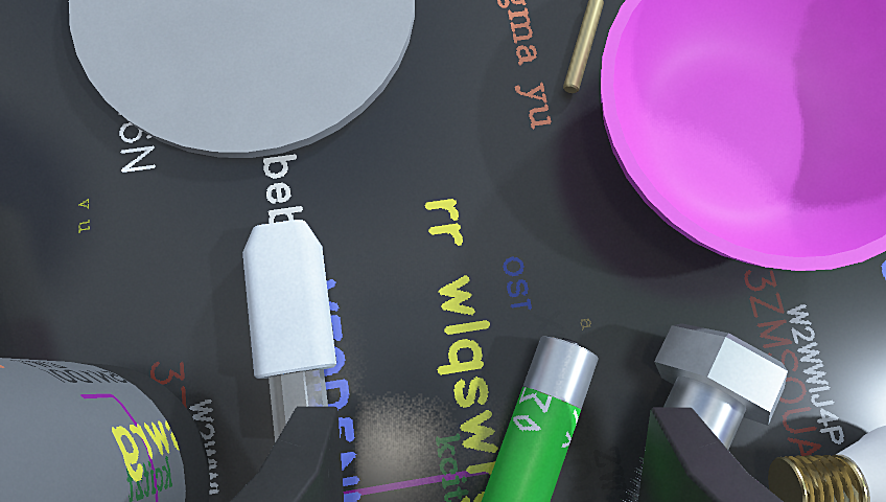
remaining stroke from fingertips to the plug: 3 cm
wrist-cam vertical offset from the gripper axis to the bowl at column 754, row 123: 6 cm up
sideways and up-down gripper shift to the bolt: 5 cm to the right and 1 cm up
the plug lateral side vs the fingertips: Left
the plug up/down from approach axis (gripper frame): 2 cm up
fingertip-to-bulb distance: 8 cm
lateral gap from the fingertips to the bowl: 7 cm to the right
